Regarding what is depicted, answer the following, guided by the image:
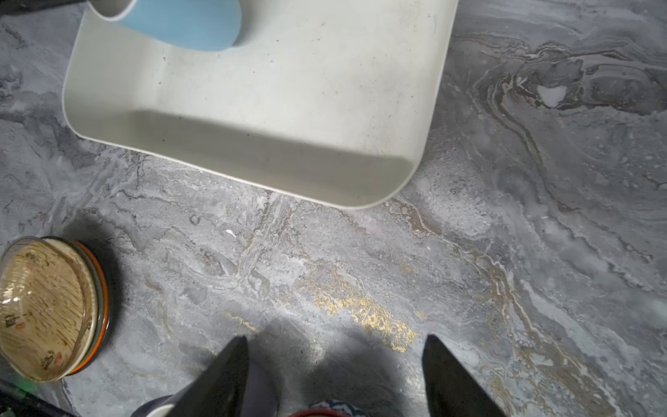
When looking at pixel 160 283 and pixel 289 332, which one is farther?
pixel 160 283

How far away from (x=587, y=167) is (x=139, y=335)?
1.576 feet

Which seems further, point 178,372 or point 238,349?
point 178,372

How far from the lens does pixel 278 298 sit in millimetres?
282

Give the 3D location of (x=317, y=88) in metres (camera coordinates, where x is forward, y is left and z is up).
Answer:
(0.282, 0.017, 0.119)

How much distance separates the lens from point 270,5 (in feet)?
0.995

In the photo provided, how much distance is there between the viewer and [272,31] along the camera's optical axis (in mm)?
300

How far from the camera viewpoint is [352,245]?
26.5 centimetres

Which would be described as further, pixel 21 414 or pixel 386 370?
pixel 21 414

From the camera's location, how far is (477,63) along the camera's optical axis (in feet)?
0.798

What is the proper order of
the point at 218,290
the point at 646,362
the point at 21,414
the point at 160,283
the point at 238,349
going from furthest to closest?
the point at 21,414 > the point at 160,283 > the point at 218,290 > the point at 646,362 > the point at 238,349

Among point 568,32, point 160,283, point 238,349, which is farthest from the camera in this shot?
point 160,283

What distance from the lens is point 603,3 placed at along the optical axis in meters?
0.219

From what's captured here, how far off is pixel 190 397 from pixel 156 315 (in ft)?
1.026

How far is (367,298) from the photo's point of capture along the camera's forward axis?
25.8 centimetres

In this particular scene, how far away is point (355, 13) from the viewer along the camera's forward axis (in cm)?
27.6

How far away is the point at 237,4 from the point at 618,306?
419 millimetres

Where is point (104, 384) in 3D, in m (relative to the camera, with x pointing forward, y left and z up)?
(0.336, 0.277, -0.199)

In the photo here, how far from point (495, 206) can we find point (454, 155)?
54 millimetres

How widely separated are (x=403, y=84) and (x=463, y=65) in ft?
0.182

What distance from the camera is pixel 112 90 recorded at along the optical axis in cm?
31.6

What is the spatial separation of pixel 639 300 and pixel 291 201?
0.293 metres

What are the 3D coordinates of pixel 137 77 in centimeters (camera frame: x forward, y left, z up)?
(34.5, 25.3, 15.9)
